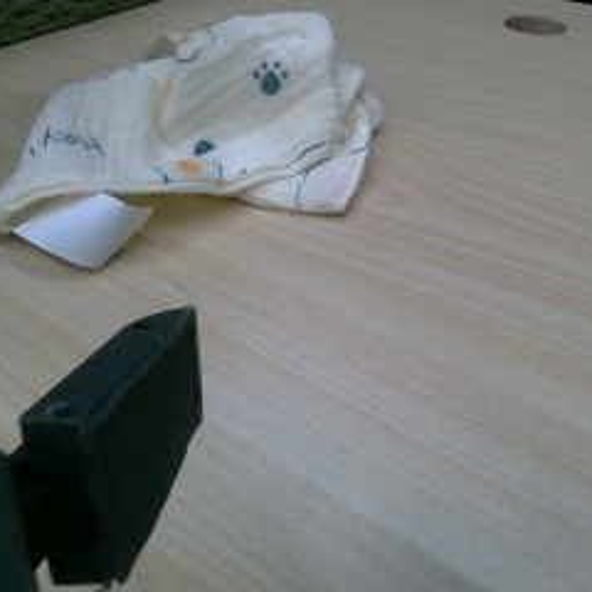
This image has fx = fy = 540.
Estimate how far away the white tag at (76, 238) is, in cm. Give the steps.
True span ≈ 2.7 cm
Edges: (69, 262), (90, 196)
Apparent span = √((90 - 69)² + (262 - 196)²) = 69 px
Distance = focal length · true span / apparent span = 540 · 2.7 / 69 = 21.1 cm
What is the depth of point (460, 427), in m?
0.16
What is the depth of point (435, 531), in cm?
13.6
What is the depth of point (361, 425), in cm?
15.8
